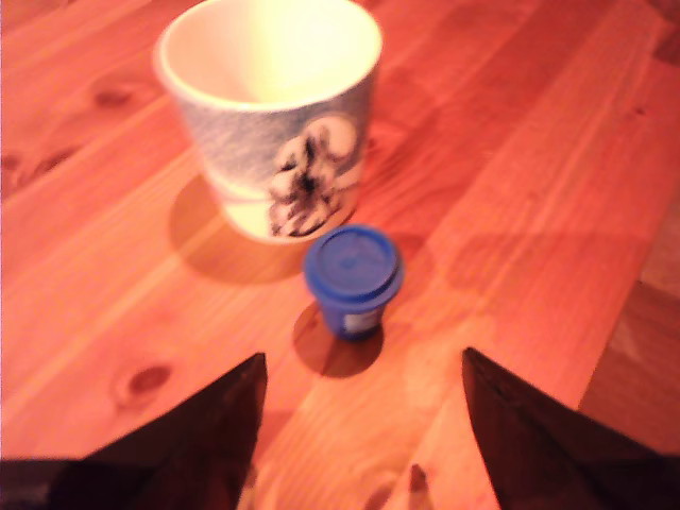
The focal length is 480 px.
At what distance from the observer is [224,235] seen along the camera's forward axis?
230mm

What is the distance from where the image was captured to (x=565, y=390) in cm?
18.5

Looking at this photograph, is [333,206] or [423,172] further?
[423,172]

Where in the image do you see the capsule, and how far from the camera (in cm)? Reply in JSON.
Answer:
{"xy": [355, 278], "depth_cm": 16.7}

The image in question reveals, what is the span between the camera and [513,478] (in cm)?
9.4

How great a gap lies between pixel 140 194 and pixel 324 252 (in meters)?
0.123

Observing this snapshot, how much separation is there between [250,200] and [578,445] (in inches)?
6.12

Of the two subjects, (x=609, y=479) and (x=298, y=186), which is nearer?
(x=609, y=479)

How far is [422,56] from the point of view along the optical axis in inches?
12.41

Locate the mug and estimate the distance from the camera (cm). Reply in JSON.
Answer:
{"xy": [270, 118], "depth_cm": 16.1}

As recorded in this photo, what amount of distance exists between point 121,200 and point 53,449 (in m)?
0.121

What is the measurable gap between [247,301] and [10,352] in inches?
3.79

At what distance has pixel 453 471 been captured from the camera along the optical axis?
0.553ft

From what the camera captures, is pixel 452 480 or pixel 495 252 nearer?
pixel 452 480

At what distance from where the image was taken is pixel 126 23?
0.340 meters

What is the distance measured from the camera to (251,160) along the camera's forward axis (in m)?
0.179

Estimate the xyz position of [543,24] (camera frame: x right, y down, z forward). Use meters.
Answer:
(0.140, -0.164, 0.337)

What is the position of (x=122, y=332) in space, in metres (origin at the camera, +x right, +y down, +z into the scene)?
(-0.092, 0.030, 0.201)

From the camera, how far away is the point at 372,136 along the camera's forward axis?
271mm
